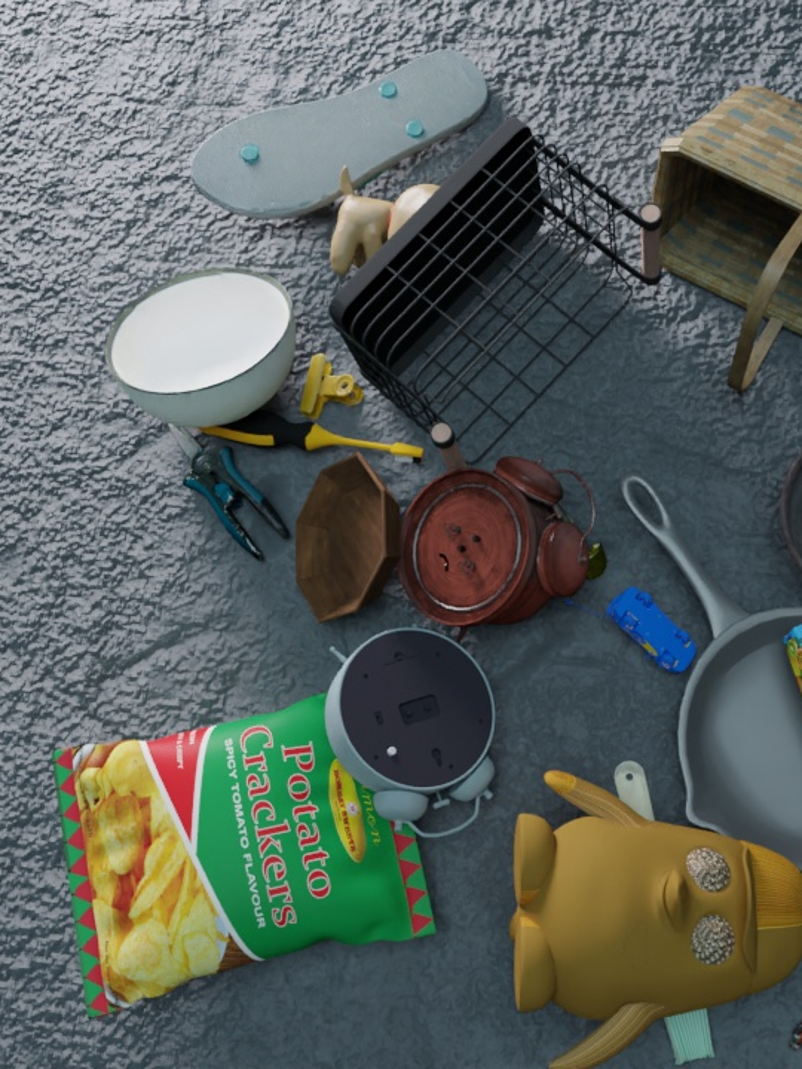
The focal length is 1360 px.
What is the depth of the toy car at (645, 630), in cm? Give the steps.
Edge pixels: (616, 594), (689, 667)
Real span across the view ≈ 8.0 cm
Span in pixels = √((689 - 616)² + (667 - 594)²) = 103 px
Distance from the camera = focal length · real span / span in pixels = 1360 · 8.0 / 103 = 105.6 cm
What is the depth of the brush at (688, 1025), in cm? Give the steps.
Edge pixels: (623, 763), (695, 1060)
Real span across the view ≈ 22.5 cm
Span in pixels = √((695 - 623)² + (1060 - 763)²) = 306 px
Distance from the camera = focal length · real span / span in pixels = 1360 · 22.5 / 306 = 100.0 cm
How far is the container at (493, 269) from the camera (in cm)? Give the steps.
Edge pixels: (595, 182), (396, 410)
Real span across the view ≈ 23.3 cm
Span in pixels = √((595 - 396)² + (410 - 182)²) = 303 px
Distance from the camera = focal length · real span / span in pixels = 1360 · 23.3 / 303 = 104.6 cm
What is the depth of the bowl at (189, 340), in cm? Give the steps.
Edge pixels: (107, 348), (295, 348)
Real span across the view ≈ 15.2 cm
Span in pixels = 295 - 107 = 188 px
Distance from the camera = focal length · real span / span in pixels = 1360 · 15.2 / 188 = 110.0 cm
